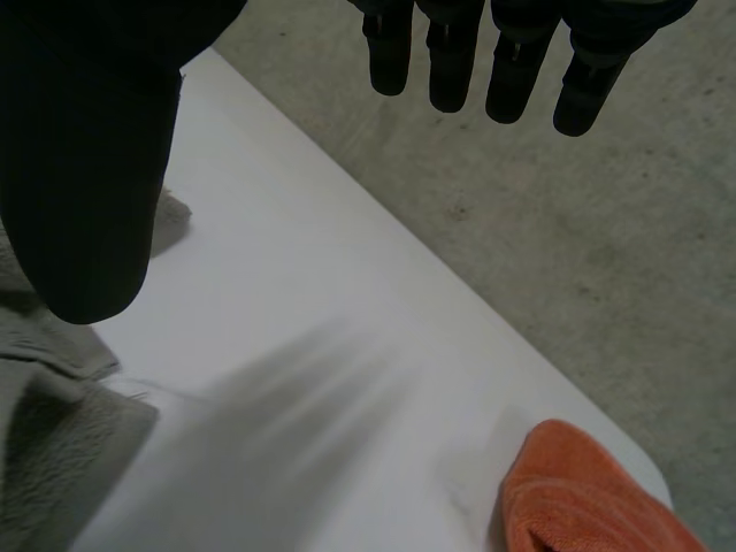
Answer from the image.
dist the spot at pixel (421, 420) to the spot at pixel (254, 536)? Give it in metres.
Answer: My estimate is 0.174 meters.
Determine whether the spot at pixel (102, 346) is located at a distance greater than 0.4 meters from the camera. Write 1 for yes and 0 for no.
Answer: 0
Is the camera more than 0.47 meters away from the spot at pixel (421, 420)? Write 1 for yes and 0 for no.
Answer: 0
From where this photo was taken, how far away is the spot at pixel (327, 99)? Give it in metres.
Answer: I'd estimate 0.735 meters.
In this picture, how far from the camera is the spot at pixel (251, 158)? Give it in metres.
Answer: Estimated at 0.543 meters.
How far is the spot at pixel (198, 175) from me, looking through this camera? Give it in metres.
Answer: It's 0.437 meters away.
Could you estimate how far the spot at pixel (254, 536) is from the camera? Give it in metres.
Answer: 0.217 meters from the camera.
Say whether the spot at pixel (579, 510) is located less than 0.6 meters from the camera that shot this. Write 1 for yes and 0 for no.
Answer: 1
